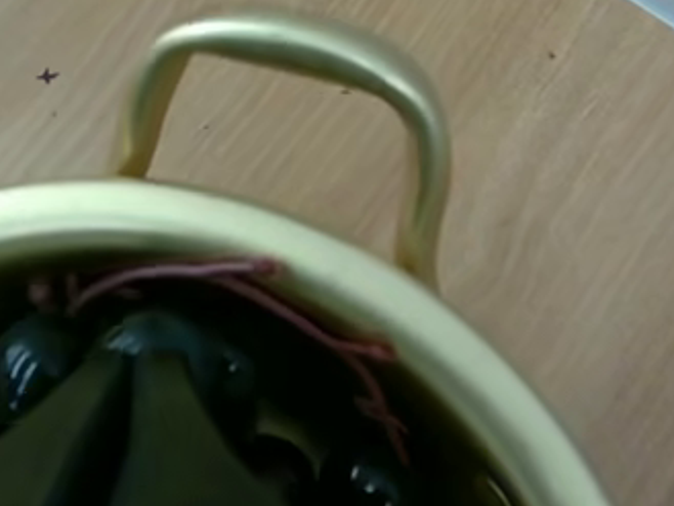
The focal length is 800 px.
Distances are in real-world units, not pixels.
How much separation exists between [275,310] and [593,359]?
0.104m

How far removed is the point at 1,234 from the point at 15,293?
1.2 cm

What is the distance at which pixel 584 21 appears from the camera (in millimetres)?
218

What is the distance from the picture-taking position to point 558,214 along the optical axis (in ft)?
0.676

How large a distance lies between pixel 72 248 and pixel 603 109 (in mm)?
148

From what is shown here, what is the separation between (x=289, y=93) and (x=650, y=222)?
0.312 ft

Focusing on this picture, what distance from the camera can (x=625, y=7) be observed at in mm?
219

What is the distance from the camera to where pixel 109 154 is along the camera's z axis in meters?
0.199

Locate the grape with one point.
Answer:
[363,496]

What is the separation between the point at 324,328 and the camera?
12.3 cm

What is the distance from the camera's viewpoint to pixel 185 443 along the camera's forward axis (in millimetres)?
86

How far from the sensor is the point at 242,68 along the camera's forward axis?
0.207 metres

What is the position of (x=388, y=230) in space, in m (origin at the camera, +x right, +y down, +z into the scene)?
(0.012, -0.006, 0.201)

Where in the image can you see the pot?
[242,212]

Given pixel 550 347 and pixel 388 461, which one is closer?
pixel 388 461

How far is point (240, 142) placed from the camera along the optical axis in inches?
7.98

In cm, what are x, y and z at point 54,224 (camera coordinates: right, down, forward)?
(-4.3, -0.4, 11.8)

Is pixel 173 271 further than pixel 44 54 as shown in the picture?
No
